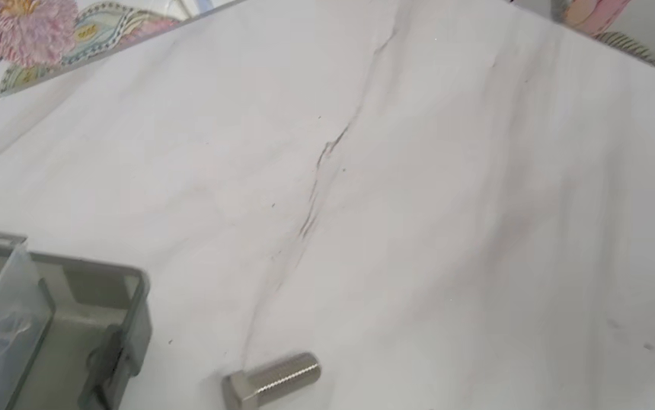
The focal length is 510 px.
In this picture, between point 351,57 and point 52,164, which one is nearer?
point 52,164

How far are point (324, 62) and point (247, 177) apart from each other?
0.157 meters

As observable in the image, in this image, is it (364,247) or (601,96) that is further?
(601,96)

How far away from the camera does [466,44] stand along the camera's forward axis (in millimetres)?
518

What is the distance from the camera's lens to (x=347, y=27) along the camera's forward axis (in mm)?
525

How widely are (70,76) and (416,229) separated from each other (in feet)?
1.042

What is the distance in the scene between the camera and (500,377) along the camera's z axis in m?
0.285

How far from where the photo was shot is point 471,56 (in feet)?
1.654

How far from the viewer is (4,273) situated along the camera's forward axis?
0.218 metres

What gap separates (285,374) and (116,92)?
0.288m

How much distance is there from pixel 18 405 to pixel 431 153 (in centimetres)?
31.6

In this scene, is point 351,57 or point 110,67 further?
point 351,57

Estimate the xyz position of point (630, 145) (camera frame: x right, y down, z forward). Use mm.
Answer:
(217, -37, 433)

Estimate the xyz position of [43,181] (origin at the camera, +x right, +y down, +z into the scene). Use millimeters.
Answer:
(-205, -16, 344)

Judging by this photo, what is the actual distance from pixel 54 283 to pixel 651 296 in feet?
1.121

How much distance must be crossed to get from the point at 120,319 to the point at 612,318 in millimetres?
278

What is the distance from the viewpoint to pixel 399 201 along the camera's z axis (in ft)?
1.209

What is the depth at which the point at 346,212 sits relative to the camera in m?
0.356

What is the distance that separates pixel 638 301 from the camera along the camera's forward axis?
331 mm

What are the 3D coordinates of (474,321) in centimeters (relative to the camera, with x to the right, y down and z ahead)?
(8.0, 6.4, 30.7)

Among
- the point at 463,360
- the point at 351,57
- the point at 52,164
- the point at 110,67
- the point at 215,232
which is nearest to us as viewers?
the point at 463,360

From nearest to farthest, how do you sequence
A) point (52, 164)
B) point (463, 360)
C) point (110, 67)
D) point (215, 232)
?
point (463, 360) → point (215, 232) → point (52, 164) → point (110, 67)

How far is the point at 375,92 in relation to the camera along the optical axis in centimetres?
45.4
